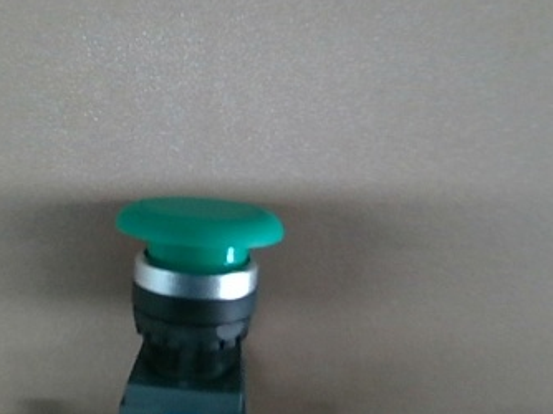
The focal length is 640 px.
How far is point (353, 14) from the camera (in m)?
0.17
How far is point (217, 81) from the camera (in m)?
0.17
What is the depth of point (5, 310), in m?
0.18
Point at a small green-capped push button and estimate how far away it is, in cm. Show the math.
Location: (194, 234)
Opposite edges: (131, 235), (282, 235)
Size in pixels = 282 − 131 = 151 px
Physical size ≈ 3.4 cm
Distance from the camera = focal length × physical size / size in pixels = 640 × 3.4 / 151 = 14.4 cm
